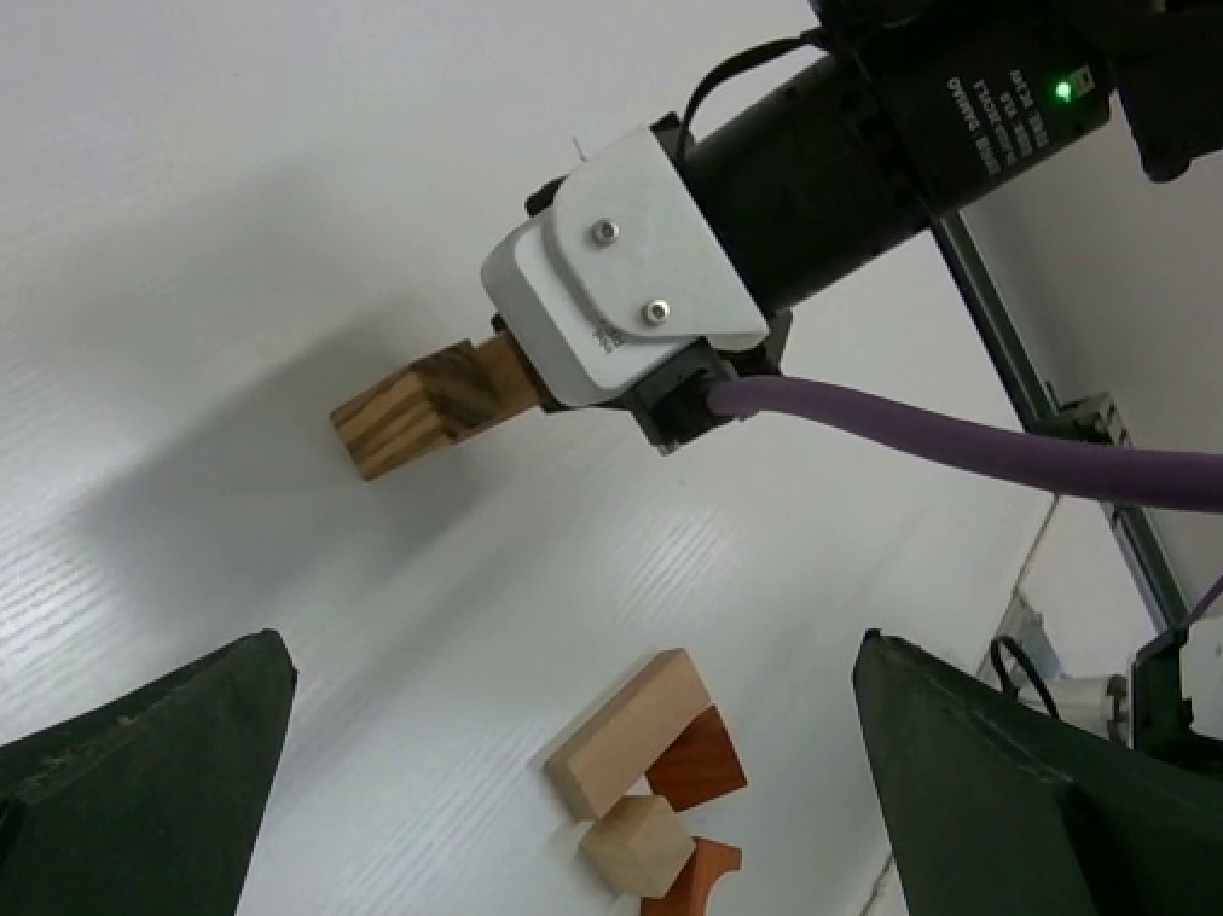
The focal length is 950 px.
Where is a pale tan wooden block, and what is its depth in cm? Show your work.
Position in the image: (641, 844)
Opposite edges: (612, 813), (673, 881)
Apparent size = sqrt((673 - 612)^2 + (881 - 813)^2) = 91 px
True size: about 3.7 cm
Distance from the camera = focal length * true size / apparent size = 950 * 3.7 / 91 = 38.6 cm
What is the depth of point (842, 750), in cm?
53.1
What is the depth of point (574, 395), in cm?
21.4
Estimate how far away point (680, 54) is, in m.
0.558
